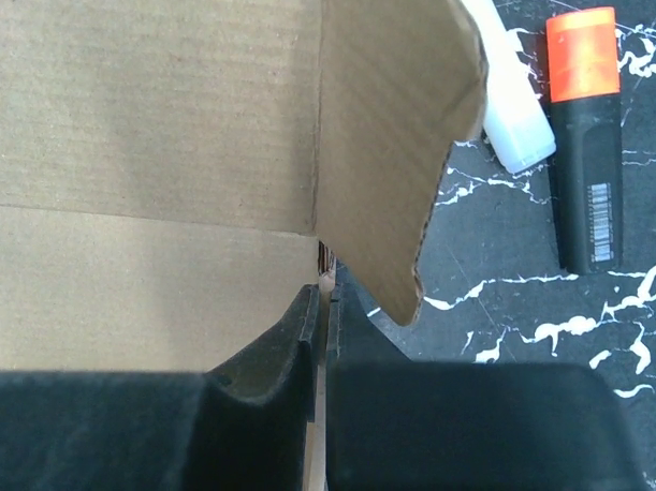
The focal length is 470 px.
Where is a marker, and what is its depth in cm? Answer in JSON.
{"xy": [585, 109], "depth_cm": 18.2}
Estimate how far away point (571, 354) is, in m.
0.212
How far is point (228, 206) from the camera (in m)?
0.180
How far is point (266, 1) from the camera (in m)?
0.162
